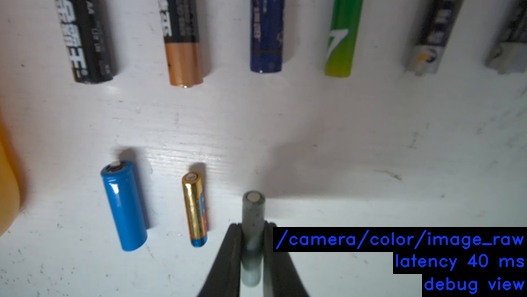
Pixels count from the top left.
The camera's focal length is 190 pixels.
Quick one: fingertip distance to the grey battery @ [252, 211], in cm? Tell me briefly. Approximately 2.0 cm.
